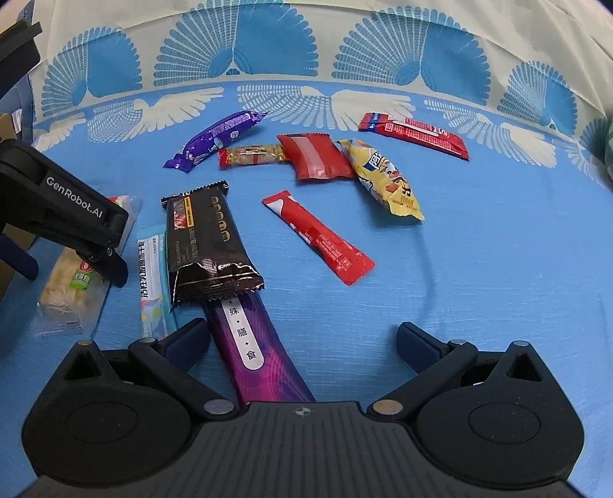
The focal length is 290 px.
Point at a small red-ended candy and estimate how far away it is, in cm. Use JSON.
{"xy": [251, 156], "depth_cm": 25.3}
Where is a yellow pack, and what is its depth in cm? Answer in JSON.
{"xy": [385, 180], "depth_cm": 20.5}
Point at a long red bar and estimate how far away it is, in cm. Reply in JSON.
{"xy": [414, 134], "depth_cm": 30.1}
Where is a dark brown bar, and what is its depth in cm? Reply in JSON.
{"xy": [207, 241], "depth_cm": 16.0}
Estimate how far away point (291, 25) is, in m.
0.336
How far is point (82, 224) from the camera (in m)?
0.111
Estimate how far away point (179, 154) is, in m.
0.259
